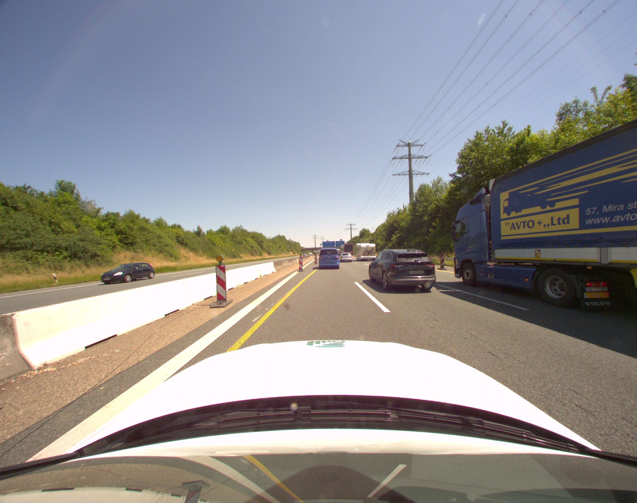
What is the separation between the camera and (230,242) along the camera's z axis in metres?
74.4

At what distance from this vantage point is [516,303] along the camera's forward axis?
6539mm

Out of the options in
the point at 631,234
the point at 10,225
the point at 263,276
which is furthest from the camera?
the point at 10,225

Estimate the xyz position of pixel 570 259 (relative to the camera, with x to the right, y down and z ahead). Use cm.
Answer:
(613, 23, 589)

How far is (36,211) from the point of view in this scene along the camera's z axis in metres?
23.3

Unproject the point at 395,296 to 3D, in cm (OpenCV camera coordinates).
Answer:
(247, 156, 809)

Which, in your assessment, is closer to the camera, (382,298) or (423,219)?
(382,298)

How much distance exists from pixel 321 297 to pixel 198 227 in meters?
58.9

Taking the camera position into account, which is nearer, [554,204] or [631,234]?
[631,234]

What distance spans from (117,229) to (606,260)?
44260 mm

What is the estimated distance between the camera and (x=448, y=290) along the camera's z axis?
9009 mm

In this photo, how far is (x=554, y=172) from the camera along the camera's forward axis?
6.30 metres

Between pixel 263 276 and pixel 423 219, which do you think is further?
pixel 423 219

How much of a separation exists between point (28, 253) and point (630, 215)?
35.2m

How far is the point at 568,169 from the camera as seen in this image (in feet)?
19.5

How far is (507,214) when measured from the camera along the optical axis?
311 inches

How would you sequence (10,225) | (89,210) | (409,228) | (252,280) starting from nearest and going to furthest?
(252,280) < (10,225) < (89,210) < (409,228)

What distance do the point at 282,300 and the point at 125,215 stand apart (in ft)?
182

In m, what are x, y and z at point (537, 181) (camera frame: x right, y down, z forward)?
(6.12, -1.93, 6.81)

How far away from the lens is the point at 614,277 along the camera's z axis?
537cm

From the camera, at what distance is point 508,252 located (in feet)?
26.0

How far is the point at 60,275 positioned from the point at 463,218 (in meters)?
32.4

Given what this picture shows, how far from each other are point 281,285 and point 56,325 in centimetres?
767
